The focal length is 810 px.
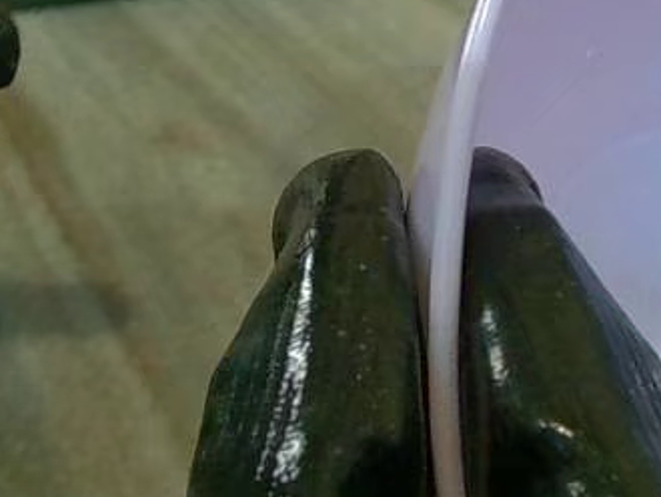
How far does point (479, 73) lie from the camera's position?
74mm

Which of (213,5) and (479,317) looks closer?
(479,317)

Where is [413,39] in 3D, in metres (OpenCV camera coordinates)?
(0.030, -0.077, 0.290)

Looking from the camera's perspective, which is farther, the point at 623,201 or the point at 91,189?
the point at 91,189

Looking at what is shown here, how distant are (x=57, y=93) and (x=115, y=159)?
0.129 ft

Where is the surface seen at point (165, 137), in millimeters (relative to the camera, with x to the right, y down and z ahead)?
(-49, -33, 243)

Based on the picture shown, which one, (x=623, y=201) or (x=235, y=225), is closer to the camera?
(x=623, y=201)

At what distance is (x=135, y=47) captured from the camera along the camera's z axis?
276 millimetres

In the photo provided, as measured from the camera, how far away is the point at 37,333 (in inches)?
7.51

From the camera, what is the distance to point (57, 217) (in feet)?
0.711

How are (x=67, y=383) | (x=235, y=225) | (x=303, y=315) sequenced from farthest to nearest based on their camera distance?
(x=235, y=225) → (x=67, y=383) → (x=303, y=315)

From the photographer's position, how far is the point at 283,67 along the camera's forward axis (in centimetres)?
27.3

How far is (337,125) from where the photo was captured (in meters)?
0.251

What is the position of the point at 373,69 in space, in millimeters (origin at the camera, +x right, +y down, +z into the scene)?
(15, -62, 275)

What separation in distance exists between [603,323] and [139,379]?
136 millimetres

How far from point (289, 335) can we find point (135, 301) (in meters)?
0.141

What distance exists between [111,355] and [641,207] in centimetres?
11.8

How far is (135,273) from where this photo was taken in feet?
0.670

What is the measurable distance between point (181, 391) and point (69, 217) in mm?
64

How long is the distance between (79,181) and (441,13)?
155 mm

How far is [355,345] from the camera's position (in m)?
0.063

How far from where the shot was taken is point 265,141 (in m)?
0.244

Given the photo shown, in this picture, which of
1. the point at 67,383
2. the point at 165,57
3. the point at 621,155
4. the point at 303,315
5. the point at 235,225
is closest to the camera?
the point at 303,315
